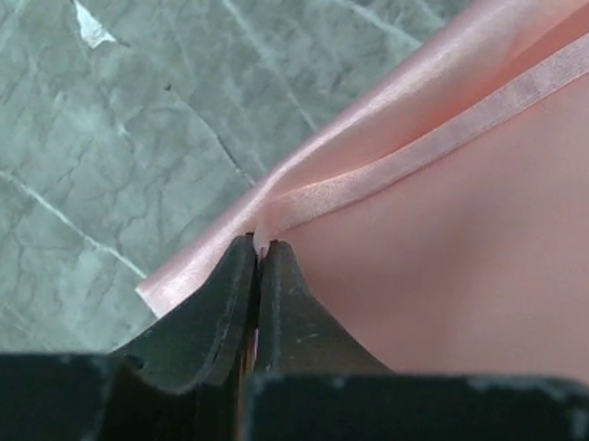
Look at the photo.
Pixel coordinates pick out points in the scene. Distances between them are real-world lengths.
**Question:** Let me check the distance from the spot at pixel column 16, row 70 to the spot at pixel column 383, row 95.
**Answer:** 0.121 metres

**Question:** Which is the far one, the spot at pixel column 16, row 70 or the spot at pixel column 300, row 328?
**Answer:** the spot at pixel column 16, row 70

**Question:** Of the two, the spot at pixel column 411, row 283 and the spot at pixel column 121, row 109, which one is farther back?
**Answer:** the spot at pixel column 121, row 109

